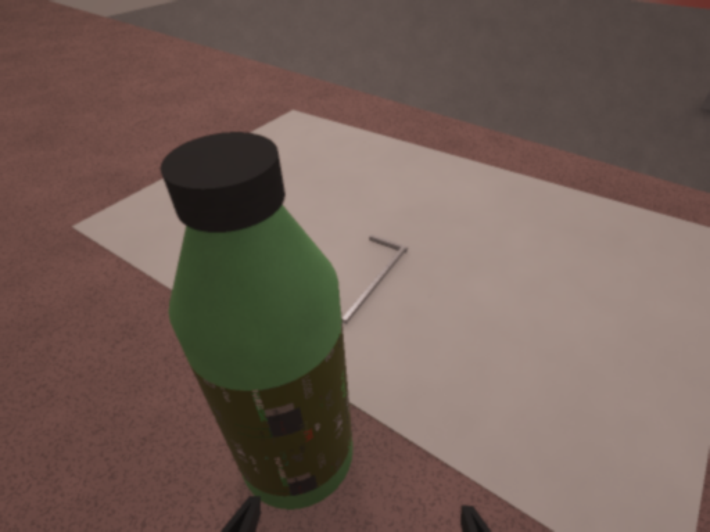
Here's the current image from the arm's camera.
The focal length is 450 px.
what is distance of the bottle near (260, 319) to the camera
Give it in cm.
12.6 centimetres.
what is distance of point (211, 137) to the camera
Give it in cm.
12.6 centimetres.
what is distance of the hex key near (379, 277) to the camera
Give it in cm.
30.5 centimetres.
